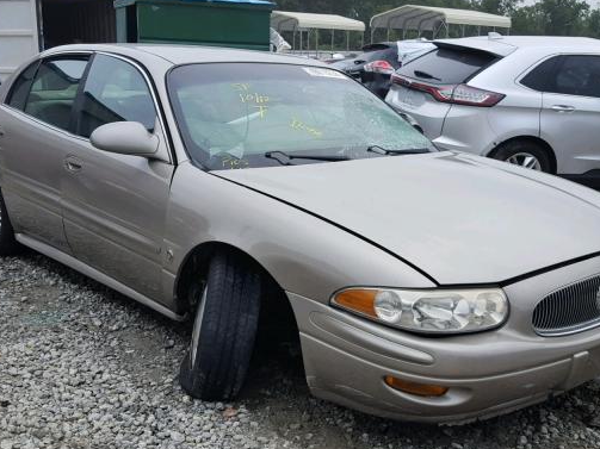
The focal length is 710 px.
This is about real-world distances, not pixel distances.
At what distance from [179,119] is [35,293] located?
1615mm

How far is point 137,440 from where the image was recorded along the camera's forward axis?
274 cm

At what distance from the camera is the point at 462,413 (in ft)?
7.99

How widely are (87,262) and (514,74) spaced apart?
4655 mm

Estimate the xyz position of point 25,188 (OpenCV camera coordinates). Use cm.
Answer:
(-163, -21, 424)

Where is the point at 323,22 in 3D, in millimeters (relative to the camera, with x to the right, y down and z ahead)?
(968, -8224, 28716)

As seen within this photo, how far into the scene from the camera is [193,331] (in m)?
3.06

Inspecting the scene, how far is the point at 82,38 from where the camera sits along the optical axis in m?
15.6

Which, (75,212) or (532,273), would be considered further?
(75,212)

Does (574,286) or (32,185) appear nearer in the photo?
(574,286)

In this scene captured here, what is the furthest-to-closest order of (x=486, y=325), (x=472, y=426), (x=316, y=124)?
(x=316, y=124) → (x=472, y=426) → (x=486, y=325)

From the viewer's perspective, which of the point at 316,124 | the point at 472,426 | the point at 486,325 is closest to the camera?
the point at 486,325

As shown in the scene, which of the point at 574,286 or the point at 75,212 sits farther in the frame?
the point at 75,212

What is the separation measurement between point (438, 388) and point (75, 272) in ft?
9.64

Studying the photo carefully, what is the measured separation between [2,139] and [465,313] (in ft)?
10.9

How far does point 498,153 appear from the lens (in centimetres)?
671

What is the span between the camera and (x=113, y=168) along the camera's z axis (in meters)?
3.49

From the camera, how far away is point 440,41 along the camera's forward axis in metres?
7.22

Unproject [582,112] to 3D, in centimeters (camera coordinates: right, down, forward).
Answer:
(279, -110, 696)

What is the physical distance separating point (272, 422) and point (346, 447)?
33 centimetres

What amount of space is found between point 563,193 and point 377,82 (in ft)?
25.3

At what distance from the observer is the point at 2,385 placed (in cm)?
314

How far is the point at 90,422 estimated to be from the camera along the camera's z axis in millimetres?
2851
